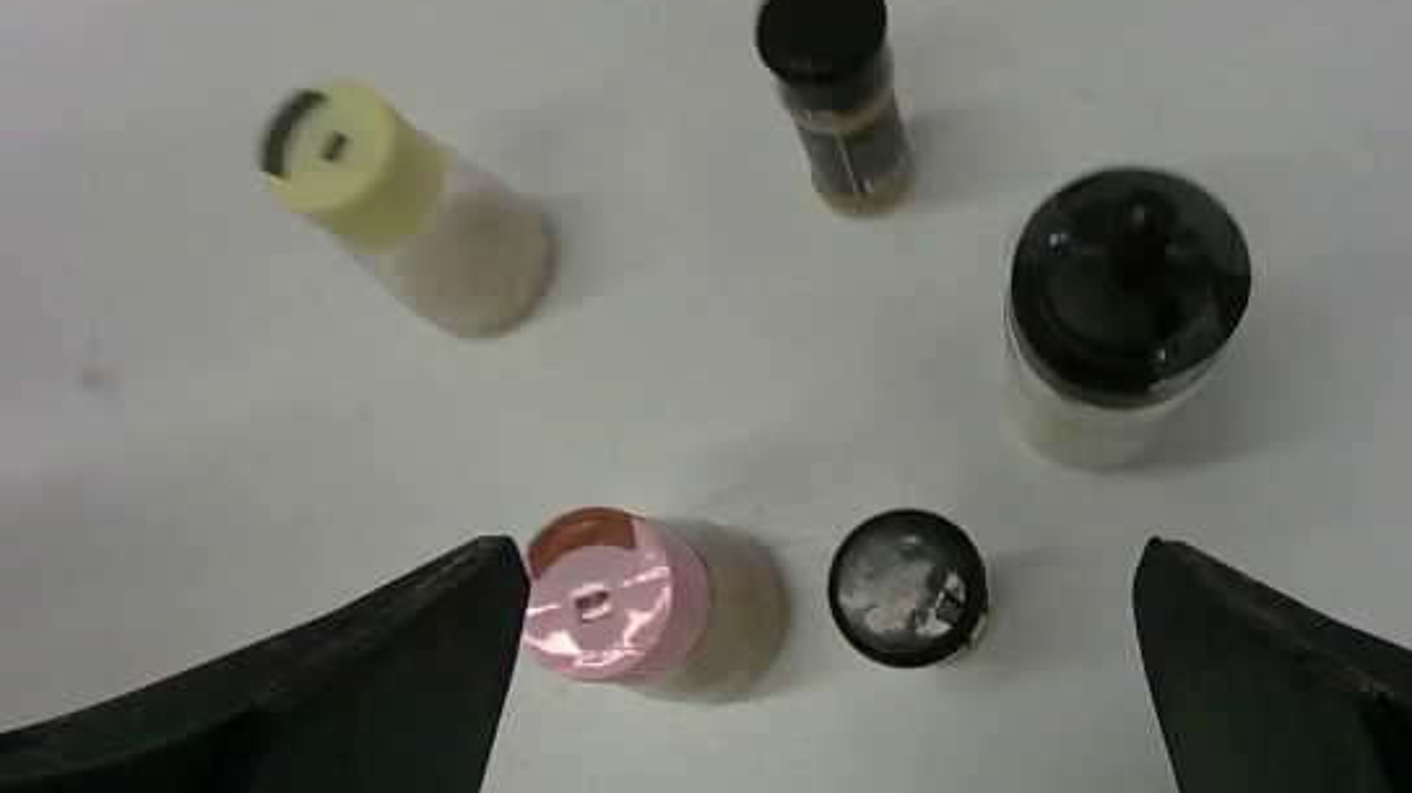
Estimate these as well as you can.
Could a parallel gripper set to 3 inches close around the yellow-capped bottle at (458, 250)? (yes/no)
Yes.
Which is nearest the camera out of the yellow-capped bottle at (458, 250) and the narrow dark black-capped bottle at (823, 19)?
That would be the narrow dark black-capped bottle.
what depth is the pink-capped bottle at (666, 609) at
Looks like 10.5 inches.
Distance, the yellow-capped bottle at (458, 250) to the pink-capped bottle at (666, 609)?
Just about 6.8 inches.
